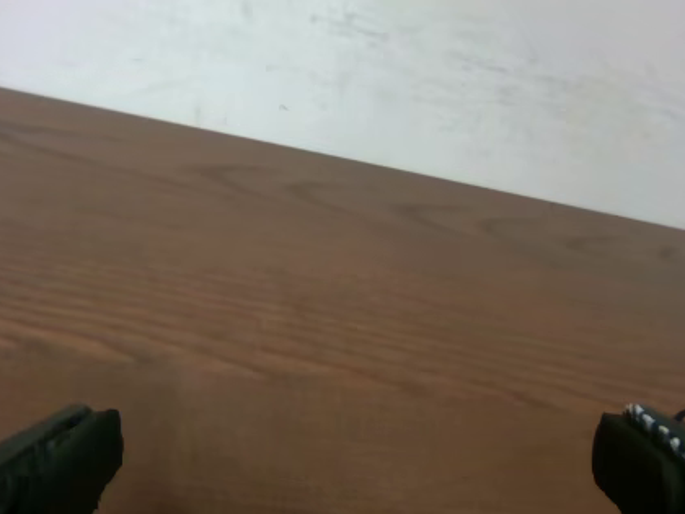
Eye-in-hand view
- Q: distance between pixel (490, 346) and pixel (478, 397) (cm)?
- Somewhere around 5.6 centimeters.
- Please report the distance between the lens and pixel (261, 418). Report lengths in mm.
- Its depth is about 294 millimeters.
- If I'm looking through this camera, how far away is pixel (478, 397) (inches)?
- Maybe 13.7 inches.
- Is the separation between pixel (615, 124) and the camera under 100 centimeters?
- yes
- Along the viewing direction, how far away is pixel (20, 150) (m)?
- Pixel (20, 150) sits about 0.454 meters away.
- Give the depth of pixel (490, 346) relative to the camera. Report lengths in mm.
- 393 millimeters from the camera.
